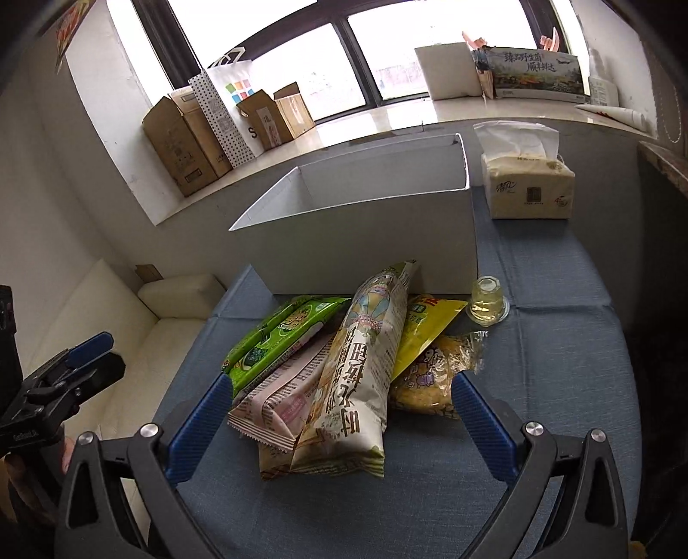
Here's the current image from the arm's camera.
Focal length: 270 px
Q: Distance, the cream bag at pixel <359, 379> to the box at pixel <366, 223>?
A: 15.3 cm
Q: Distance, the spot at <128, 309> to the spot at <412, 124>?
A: 136.3 cm
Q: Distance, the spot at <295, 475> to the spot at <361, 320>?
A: 15.1 cm
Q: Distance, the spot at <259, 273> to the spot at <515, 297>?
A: 32.8 cm
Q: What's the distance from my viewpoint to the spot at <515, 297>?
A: 23.3 cm
